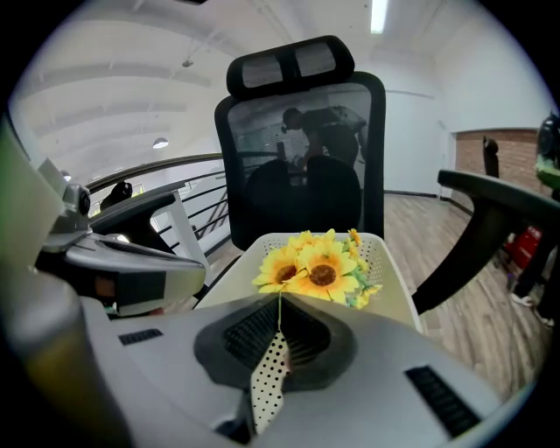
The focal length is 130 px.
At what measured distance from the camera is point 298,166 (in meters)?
0.330

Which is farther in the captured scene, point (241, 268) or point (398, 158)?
point (398, 158)

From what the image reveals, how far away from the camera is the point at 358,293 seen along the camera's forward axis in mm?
137

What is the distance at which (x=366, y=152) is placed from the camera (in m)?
0.270

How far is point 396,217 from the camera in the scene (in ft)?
4.546

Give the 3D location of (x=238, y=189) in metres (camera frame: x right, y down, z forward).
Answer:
(-0.130, -0.107, 0.386)

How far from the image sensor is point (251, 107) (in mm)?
321

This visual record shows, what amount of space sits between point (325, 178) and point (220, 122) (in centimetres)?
38.6

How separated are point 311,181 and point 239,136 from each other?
10.35 inches

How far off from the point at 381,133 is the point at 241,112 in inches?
15.89

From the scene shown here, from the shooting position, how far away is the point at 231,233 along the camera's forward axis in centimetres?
44.5

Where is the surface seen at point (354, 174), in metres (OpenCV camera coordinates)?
(0.181, -0.123, 0.291)

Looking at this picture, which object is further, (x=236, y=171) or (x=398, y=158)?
(x=398, y=158)

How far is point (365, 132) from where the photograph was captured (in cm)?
25.8

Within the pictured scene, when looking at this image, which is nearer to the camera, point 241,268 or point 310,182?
point 241,268

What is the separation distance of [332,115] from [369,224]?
298 millimetres

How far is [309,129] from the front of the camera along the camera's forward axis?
0.300 meters

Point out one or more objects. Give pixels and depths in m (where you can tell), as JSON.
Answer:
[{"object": "basket", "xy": [390, 293]}, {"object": "flowers", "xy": [320, 267], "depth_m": 0.167}]
